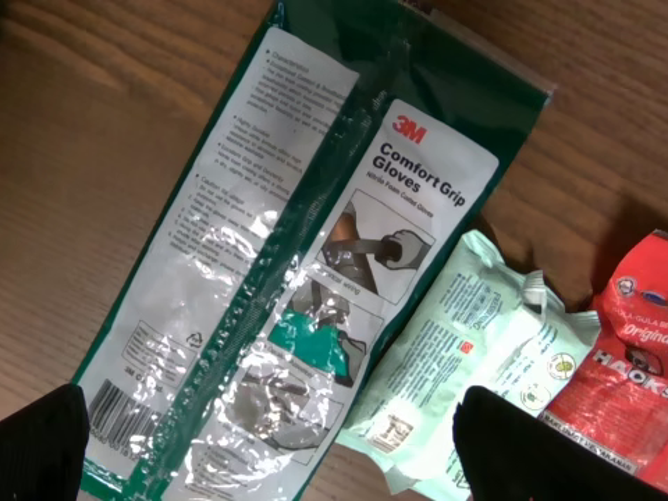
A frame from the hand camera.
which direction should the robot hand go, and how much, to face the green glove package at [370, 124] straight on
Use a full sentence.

Aligning the claw with the green glove package at [370, 124] in the gripper frame takes 4.9 centimeters to the right and 3.2 centimeters up.

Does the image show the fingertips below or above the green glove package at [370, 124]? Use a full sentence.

The fingertips appear below the green glove package at [370, 124] in the image.

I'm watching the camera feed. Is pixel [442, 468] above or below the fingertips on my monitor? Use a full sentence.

In the picture, pixel [442, 468] is below the fingertips.

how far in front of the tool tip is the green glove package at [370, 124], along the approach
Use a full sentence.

Depth-wise, along the approach, the green glove package at [370, 124] lies in front of the fingers by 14.5 centimeters.

